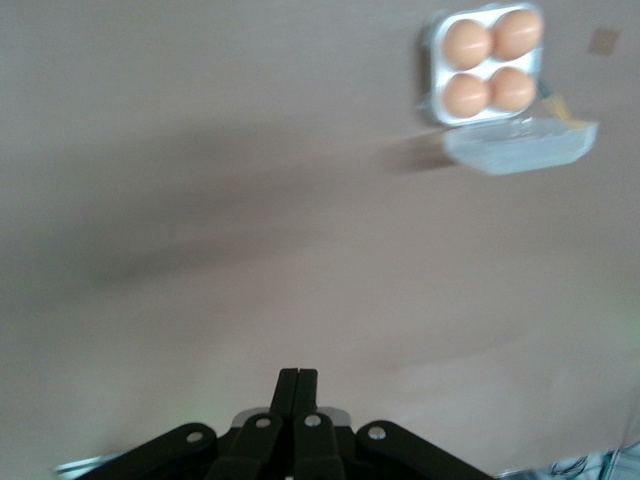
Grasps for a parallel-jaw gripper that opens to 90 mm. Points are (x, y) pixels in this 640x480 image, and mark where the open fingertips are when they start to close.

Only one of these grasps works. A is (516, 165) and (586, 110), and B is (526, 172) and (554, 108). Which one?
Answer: B

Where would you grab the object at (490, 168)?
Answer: [[512, 174], [514, 116]]

